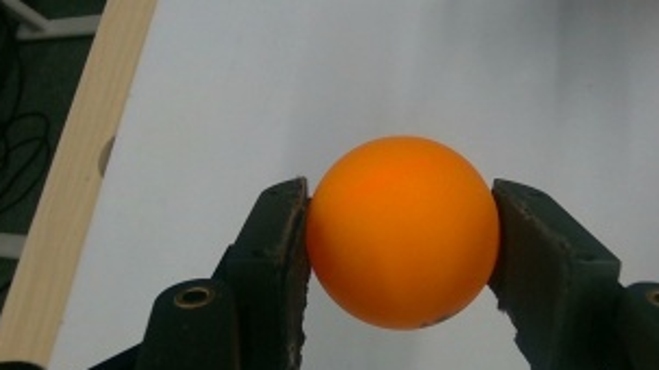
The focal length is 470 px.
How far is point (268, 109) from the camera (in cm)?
37.5
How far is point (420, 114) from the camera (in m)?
0.332
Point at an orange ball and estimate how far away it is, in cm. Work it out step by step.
Position in the image: (401, 210)
Edges: (307, 232), (499, 232)
Size in pixels = 499 - 307 = 192 px
Actual size ≈ 3.3 cm
Depth = focal length * actual size / size in pixels = 470 * 3.3 / 192 = 8.1 cm
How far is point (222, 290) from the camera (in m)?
0.065
